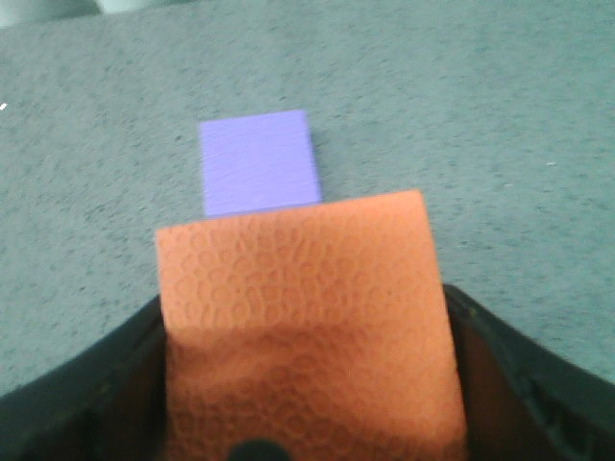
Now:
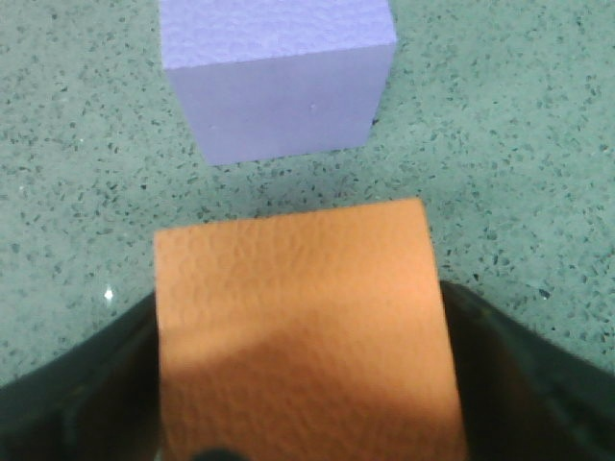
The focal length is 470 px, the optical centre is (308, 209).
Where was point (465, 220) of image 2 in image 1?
hidden
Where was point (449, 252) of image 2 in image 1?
hidden
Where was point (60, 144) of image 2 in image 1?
[140, 241]
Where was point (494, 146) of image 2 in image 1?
hidden
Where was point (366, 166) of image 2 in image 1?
hidden
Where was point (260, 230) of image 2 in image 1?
moved
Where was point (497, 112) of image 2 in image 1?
hidden
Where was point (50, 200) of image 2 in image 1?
[134, 275]
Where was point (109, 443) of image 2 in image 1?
on the gripper
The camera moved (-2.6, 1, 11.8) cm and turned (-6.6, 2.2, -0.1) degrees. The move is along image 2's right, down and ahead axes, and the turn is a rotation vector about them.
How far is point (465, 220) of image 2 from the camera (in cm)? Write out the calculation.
Match in image 1: hidden, so can't triangulate
Depth by eye: about 16.7 cm
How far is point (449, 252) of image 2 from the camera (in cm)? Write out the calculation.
Match in image 1: hidden, so can't triangulate
Depth by eye: about 16.4 cm
